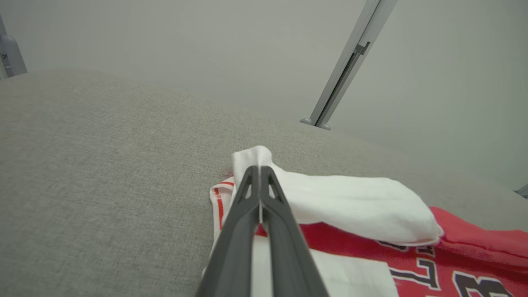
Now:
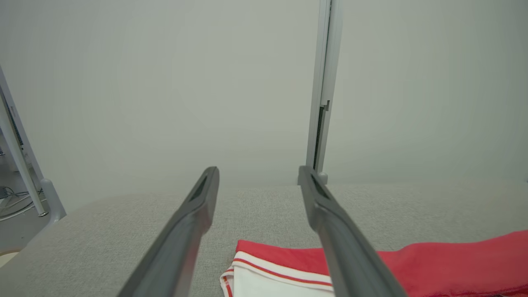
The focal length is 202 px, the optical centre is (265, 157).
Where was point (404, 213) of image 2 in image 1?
[419, 183]
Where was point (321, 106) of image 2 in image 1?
[357, 45]
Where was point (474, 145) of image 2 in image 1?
[481, 146]
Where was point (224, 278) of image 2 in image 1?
[216, 190]
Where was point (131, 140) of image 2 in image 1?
[120, 15]
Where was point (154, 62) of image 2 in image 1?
out of view
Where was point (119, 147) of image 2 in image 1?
[104, 20]
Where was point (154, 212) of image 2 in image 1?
[135, 96]
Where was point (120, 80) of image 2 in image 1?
out of view
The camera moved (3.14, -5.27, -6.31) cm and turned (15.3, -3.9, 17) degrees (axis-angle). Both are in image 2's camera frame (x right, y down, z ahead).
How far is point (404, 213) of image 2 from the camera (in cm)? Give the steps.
Match in image 1: (419, 183)
Lens distortion: small
Without the rotation = (419, 183) rotated by (-15.3, 3.9, -17) degrees = (458, 189)
Shift in x = 458 - 404 = 54 px
Pixels from centre = 458 - 265 = 193 px
Depth = (focal length * move right - pixels from centre * move ahead) / shift = (202 * 3.14 - 193 * (-6.31)) / 54 = (634.28 - (-1217.83)) / 54 = 1852.11 / 54 = 34.3 cm
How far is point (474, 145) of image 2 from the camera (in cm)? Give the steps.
Match in image 1: (481, 146)
Lens distortion: too large to triangulate
Estimated depth ~ 76.5 cm
